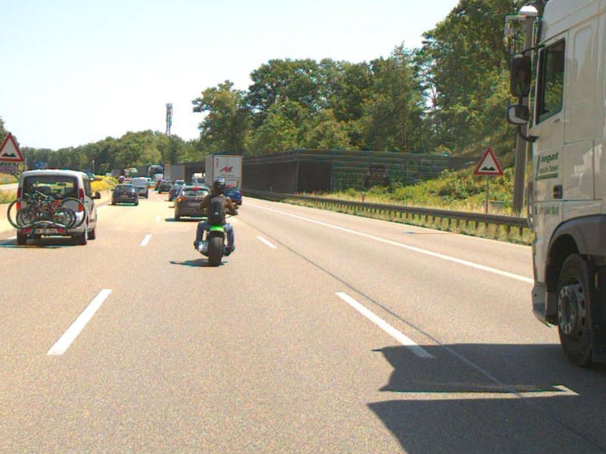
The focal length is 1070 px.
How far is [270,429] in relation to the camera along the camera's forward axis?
6.89m

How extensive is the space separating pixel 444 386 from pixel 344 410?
4.36 feet

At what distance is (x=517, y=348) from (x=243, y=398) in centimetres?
387

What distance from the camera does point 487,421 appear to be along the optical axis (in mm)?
7333

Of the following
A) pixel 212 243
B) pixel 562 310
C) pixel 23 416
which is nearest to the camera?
pixel 23 416

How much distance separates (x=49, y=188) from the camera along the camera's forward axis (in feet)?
83.4

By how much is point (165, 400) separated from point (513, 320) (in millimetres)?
6301

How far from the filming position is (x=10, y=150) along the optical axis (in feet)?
124

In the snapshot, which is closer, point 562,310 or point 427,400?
point 427,400

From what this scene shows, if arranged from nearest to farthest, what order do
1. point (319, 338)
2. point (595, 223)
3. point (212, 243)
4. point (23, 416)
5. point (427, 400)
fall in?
point (23, 416) → point (427, 400) → point (595, 223) → point (319, 338) → point (212, 243)

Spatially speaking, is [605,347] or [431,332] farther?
[431,332]

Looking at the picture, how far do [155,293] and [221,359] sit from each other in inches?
233

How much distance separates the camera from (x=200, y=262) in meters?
21.9

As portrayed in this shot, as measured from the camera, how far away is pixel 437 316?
13.3 metres

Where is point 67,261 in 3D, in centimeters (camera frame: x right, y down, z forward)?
(-477, 67, 2138)

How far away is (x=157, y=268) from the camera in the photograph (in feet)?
65.4

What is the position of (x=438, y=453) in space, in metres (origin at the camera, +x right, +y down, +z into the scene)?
(0.80, 1.27, 6.43)

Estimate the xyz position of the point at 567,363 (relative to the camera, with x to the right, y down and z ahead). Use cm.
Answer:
(241, 118, 1000)

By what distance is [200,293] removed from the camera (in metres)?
15.4

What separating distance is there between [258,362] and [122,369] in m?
1.26

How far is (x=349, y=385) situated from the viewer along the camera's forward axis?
8.47m

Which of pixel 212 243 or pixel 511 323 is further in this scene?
pixel 212 243

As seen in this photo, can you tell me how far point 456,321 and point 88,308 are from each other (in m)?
4.48
